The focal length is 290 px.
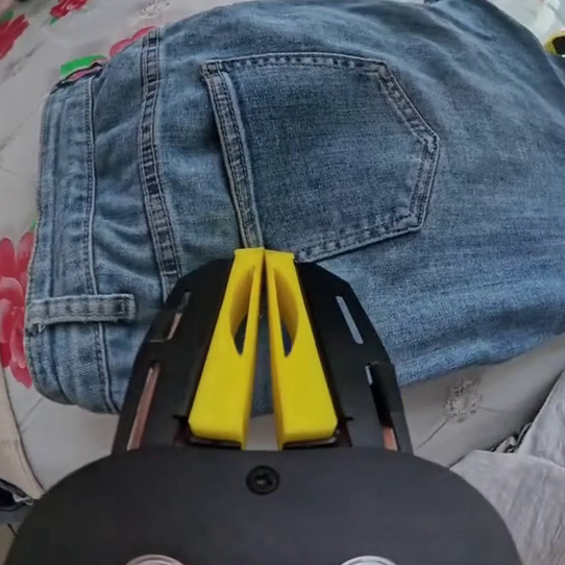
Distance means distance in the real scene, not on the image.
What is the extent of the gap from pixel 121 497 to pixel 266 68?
0.197 metres

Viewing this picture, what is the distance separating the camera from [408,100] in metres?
0.163

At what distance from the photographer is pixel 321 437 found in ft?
0.215

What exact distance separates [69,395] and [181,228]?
10.2 centimetres

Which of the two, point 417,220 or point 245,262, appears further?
point 417,220

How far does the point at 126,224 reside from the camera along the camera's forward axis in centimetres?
13.8

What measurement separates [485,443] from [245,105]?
29.8cm

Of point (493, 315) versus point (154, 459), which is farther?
point (493, 315)

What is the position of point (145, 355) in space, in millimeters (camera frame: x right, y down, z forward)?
(-38, 21, 76)

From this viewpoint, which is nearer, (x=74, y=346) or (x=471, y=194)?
(x=74, y=346)

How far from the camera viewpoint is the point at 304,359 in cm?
8.0

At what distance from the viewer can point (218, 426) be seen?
6.4cm

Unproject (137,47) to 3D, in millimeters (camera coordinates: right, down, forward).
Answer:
(-97, -155, 140)

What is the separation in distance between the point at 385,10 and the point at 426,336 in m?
0.245

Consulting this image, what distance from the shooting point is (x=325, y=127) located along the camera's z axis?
0.158 m

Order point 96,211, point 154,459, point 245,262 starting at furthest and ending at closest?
point 96,211 → point 245,262 → point 154,459

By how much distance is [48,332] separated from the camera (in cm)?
11.4

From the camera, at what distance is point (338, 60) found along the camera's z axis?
0.149 m

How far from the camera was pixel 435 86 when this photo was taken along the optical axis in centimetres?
16.8

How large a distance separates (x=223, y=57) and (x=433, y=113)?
0.479ft

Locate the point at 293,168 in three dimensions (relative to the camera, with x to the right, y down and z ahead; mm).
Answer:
(7, -64, 158)

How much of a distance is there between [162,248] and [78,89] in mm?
139

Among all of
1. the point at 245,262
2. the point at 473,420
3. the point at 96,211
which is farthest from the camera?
the point at 473,420
